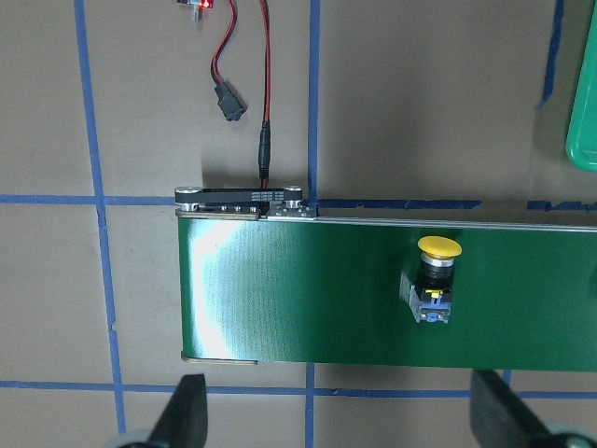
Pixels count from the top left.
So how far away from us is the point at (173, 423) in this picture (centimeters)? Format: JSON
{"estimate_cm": 11.4}
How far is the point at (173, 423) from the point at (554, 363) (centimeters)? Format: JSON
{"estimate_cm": 44.7}
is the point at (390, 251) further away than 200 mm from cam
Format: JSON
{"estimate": true}
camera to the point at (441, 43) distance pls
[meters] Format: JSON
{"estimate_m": 0.442}
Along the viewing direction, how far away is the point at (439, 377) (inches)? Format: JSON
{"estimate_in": 20.9}
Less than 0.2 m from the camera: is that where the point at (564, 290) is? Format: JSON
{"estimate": false}
